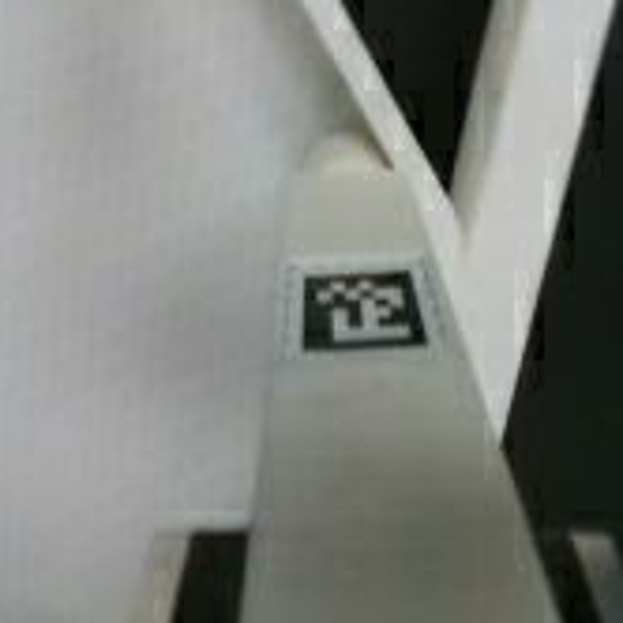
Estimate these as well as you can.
estimated depth of point (167,283) (centimetres) = 18.5
closest between point (110,403) and point (497,238) = point (497,238)
Euclidean point (350,99)–point (219,354) (centimetres) = 6.1
point (219,354) depth from viewpoint (centimetres) = 18.9
